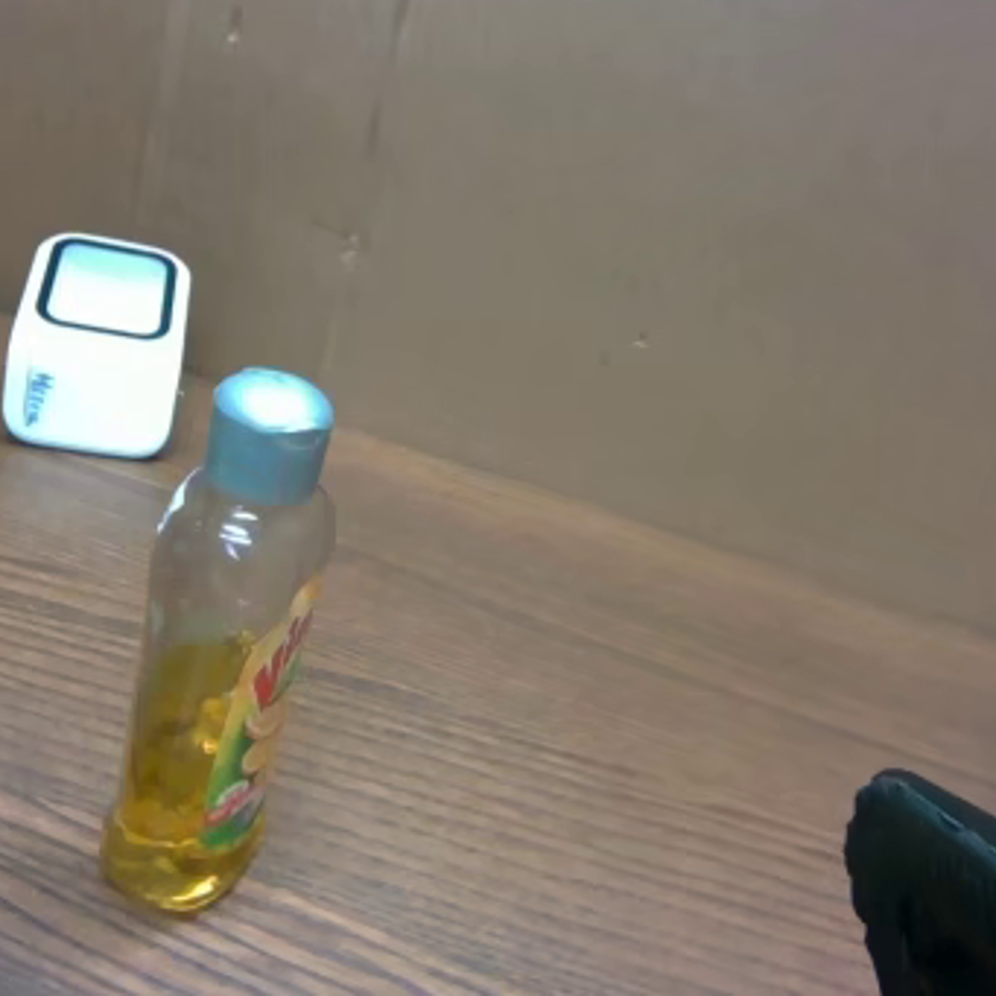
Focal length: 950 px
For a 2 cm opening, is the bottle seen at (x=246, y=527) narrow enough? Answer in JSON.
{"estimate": false}
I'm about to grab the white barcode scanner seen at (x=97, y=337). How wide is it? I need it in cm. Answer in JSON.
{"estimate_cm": 9}
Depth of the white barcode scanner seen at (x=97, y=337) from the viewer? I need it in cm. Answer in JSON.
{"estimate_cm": 51}
